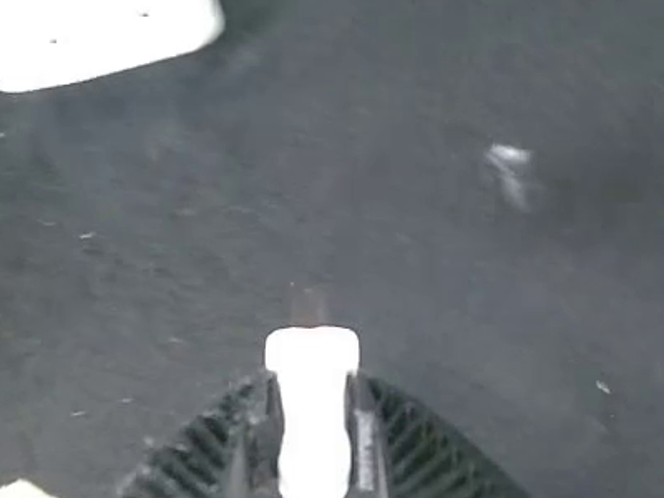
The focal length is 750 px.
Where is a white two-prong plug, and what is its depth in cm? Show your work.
Location: (309, 364)
Edges: (278, 469), (352, 469)
Apparent size = 352 - 278 = 74 px
Physical size: about 1.2 cm
Distance = focal length * physical size / apparent size = 750 * 1.2 / 74 = 12.2 cm
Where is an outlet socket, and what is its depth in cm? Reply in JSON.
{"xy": [82, 2], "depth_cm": 16.0}
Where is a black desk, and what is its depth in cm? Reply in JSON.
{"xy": [628, 209], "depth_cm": 19.3}
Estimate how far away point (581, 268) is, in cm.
20.0
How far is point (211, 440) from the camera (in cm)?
11.1
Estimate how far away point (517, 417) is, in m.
0.222
